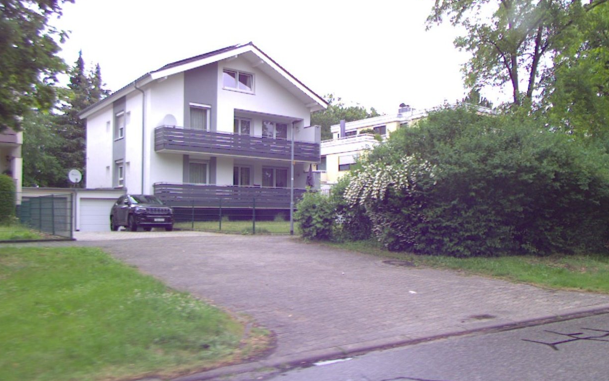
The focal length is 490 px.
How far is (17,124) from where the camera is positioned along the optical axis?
1089 centimetres

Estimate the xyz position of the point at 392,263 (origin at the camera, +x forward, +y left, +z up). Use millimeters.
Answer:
(11450, -2037, -1628)

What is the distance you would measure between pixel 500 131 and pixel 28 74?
11.1 metres

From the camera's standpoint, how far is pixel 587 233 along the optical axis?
14.6 m

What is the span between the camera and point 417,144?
47.7 ft

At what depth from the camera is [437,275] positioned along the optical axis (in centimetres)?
1011

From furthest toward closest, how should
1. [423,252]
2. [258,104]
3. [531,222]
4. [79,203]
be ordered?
[258,104] > [79,203] > [531,222] > [423,252]

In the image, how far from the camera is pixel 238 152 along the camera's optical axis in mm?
27920

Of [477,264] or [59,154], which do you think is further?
[59,154]

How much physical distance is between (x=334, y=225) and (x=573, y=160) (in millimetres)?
7190

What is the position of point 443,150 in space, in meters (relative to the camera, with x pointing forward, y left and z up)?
(12.56, -3.51, 0.98)

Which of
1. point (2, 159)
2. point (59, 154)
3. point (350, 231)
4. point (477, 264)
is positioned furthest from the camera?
point (59, 154)

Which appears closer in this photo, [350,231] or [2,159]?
[350,231]

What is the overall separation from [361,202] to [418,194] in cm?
307

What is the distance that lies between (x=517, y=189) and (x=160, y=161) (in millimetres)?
18597

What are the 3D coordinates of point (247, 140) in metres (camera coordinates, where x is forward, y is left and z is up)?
(27.57, 3.16, 2.70)

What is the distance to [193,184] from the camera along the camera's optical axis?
26.9 meters

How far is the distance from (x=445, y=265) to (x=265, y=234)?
20.7ft

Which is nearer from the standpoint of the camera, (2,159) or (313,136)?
(2,159)

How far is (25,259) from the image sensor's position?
31.7 ft

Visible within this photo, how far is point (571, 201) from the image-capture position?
541 inches

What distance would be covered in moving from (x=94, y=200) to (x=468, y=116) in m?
21.5

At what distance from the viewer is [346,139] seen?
45874 millimetres
